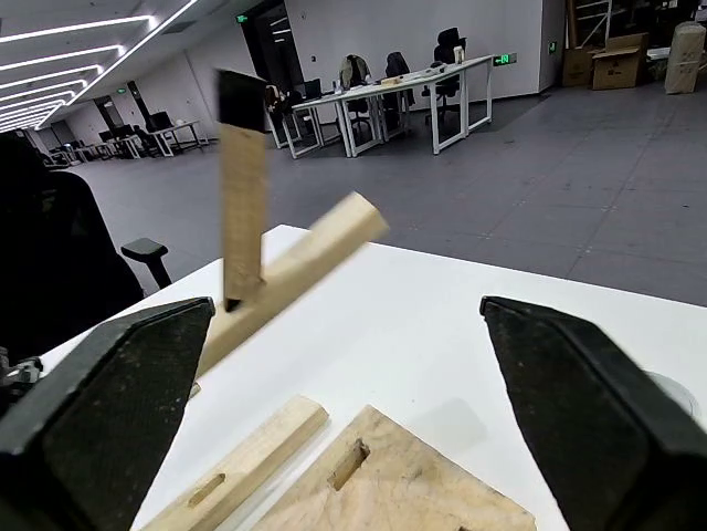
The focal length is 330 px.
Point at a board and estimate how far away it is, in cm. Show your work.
Location: (207, 503)
Edge pixels: (224, 458), (253, 492)
Apparent span = √((253 - 224)² + (492 - 458)²) = 45 px
Physical span ≈ 3.6 cm
Depth = focal length × physical span / apparent span = 330 × 3.6 / 45 = 26.4 cm
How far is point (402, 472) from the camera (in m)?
0.230
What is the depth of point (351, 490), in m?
0.230
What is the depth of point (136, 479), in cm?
6.9
